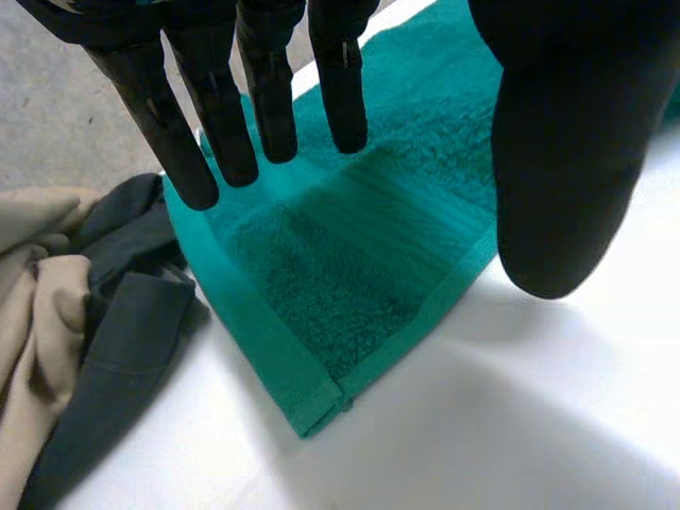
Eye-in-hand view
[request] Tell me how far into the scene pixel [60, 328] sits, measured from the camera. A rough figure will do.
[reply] 17 cm
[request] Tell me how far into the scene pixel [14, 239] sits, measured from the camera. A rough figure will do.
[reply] 19 cm
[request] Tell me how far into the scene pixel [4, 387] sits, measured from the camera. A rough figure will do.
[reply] 15 cm
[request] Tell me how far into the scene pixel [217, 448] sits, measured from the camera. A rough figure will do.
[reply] 14 cm
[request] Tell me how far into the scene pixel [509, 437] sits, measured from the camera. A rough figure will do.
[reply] 10 cm
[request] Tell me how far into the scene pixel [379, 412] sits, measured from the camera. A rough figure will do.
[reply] 12 cm
